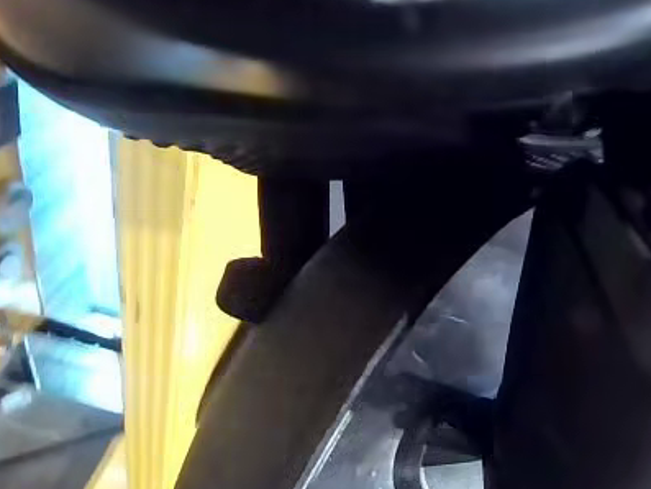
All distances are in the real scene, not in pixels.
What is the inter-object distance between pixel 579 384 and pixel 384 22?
0.048 metres

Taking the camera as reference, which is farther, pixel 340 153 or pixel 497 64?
pixel 340 153

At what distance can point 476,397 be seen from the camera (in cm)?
10.8

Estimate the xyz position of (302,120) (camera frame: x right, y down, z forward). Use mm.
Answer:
(-2, -14, 58)

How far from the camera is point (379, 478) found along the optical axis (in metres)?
0.112

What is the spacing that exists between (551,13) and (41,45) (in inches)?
2.00

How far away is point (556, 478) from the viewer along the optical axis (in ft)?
0.206

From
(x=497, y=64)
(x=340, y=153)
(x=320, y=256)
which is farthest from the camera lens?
(x=320, y=256)

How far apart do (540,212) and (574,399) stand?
0.028 m

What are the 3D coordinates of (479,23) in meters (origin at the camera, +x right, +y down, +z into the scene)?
(0.014, -0.020, 0.044)

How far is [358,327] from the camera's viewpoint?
3.29 inches

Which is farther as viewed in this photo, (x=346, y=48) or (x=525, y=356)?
(x=525, y=356)

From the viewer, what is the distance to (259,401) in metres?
0.091

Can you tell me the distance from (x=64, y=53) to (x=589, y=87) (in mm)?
54

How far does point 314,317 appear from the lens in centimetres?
9.0

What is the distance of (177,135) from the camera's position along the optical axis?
7.1 cm

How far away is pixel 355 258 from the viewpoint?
90mm

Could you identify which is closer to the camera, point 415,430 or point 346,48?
point 346,48

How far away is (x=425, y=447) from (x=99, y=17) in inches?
3.95

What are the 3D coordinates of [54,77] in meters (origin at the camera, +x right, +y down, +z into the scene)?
(-0.030, -0.019, 0.062)

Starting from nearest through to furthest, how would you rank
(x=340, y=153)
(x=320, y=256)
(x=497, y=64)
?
1. (x=497, y=64)
2. (x=340, y=153)
3. (x=320, y=256)

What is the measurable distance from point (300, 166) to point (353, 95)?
26mm

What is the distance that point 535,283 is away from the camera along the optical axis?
0.072 metres
